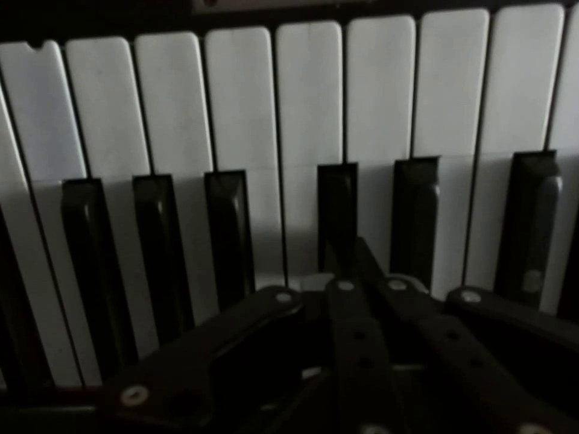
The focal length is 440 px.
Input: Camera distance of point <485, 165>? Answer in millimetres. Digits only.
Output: 165
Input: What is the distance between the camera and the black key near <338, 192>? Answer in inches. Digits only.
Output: 6
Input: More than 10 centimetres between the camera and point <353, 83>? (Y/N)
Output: Y
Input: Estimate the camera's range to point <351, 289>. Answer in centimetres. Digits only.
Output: 13
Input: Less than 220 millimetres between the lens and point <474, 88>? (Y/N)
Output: Y
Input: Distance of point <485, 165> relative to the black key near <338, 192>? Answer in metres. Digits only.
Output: 0.05
